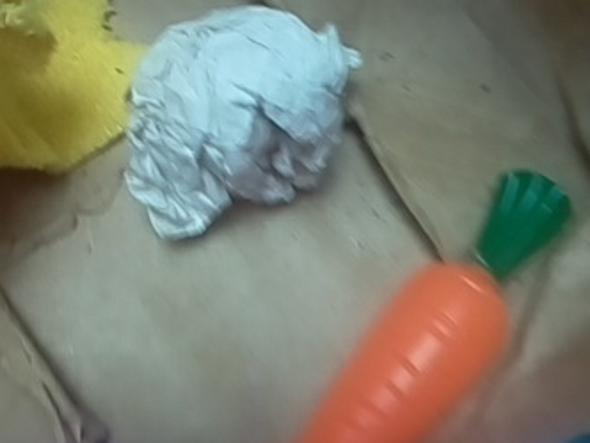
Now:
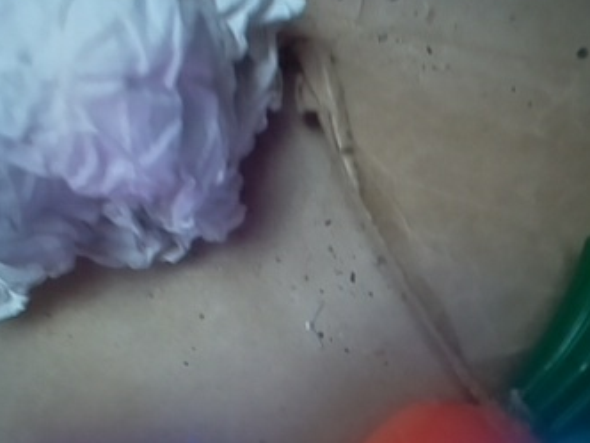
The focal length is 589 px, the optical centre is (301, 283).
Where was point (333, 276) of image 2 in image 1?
[364, 213]
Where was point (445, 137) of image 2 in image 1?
[419, 134]
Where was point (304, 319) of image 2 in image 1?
[351, 237]
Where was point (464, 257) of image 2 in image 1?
[435, 196]
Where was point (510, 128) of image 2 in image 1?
[452, 128]
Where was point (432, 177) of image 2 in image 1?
[414, 154]
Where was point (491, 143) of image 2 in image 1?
[443, 136]
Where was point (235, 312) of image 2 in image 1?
[313, 232]
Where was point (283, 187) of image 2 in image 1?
[334, 163]
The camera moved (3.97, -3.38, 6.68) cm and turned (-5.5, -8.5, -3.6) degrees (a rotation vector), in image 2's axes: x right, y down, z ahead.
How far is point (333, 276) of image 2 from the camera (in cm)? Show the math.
In image 1: (364, 213)
Lens distortion: small
With the camera's turn undone = (364, 213) rotated by (5.5, 8.5, 3.6) degrees = (463, 159)
Parallax in x = 463 - 333 = 130 px
Pixels from centre = 463 - 301 = 162 px
Depth = (focal length * move right - pixels from centre * move ahead) / parallax = (589 * 3.97 - 162 * 6.68) / 130 = (2338.33 - 1082.16) / 130 = 1256.17 / 130 = 9.7 cm
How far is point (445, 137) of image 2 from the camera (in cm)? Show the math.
In image 1: (419, 134)
Lens distortion: small
With the camera's turn undone = (419, 134) rotated by (5.5, 8.5, 3.6) degrees = (530, 75)
Parallax in x = 530 - 445 = 85 px
Pixels from centre = 530 - 301 = 229 px
Depth = (focal length * move right - pixels from centre * move ahead) / parallax = (589 * 3.97 - 229 * 6.68) / 85 = (2338.33 - 1529.72) / 85 = 808.61 / 85 = 9.5 cm
